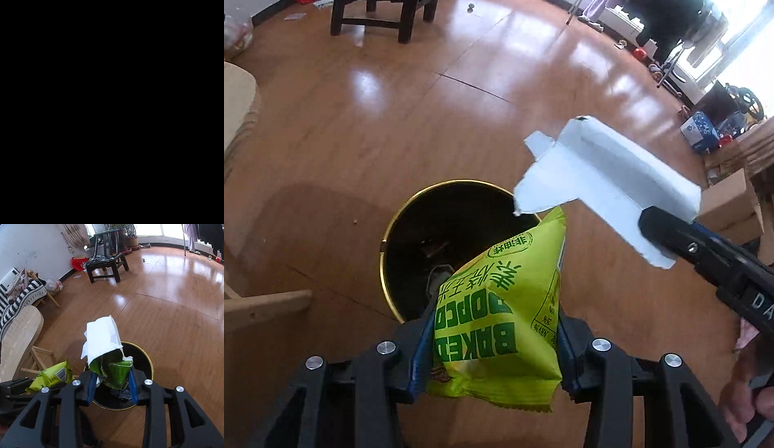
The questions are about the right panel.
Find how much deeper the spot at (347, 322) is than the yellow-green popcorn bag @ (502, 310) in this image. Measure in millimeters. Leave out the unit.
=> 357
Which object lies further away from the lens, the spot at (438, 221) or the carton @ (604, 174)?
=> spot at (438, 221)
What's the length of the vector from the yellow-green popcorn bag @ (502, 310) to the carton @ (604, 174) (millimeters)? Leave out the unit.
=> 105
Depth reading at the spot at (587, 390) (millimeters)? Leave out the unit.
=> 58
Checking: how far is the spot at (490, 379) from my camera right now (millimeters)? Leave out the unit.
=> 73
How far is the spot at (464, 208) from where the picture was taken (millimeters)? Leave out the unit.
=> 422
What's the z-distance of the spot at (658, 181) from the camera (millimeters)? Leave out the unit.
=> 121
